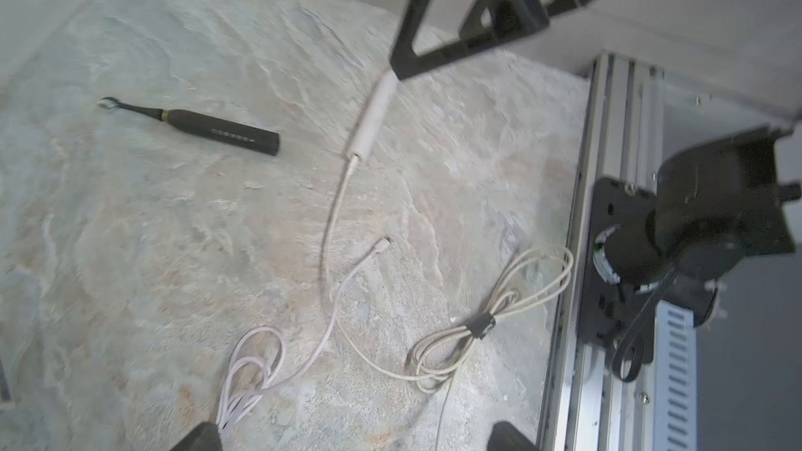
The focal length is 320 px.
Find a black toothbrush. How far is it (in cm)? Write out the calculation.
Location: (203, 125)
Endpoints: (99, 99), (278, 145)
Apparent span = sqrt((278 - 99)**2 + (145 - 99)**2) = 185 px
Actual span ~ 22.9 cm
Depth = focal length * actual span / apparent span = 320 * 22.9 / 185 = 39.6 cm
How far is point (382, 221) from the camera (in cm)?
35.8
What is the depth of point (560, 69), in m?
0.496
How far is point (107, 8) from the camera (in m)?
0.434
